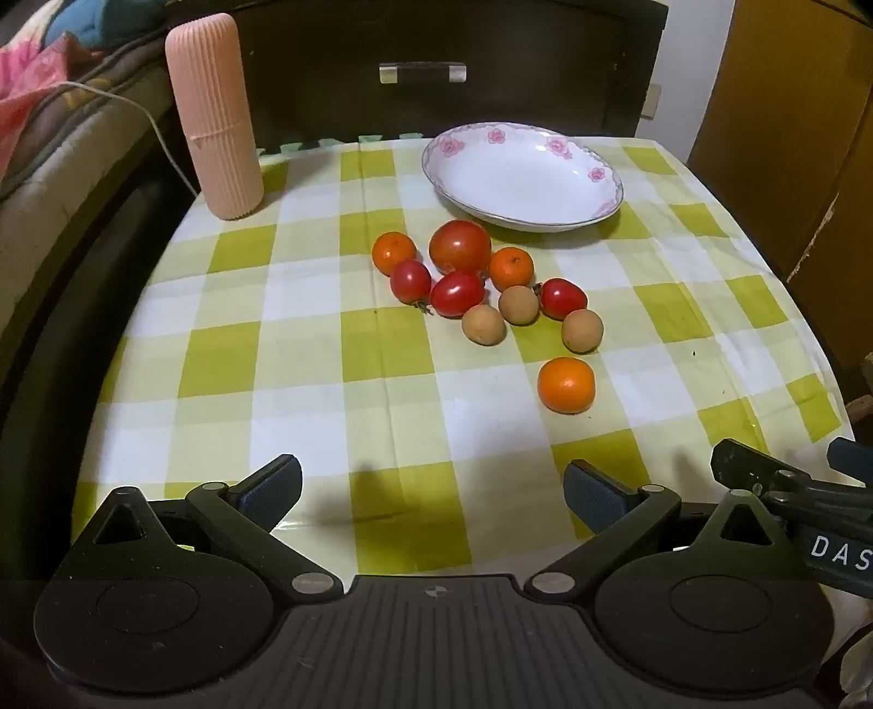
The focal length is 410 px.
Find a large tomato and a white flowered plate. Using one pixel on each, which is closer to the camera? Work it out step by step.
Large tomato: at (459, 245), depth ≈ 26.1 cm
White flowered plate: at (516, 175), depth ≈ 35.9 cm
Depths: 26.1 < 35.9
Answer: large tomato
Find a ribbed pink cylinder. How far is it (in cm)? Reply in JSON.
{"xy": [204, 60], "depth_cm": 19.2}
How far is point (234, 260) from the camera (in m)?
0.293
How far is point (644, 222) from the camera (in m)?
0.339
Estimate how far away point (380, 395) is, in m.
0.235
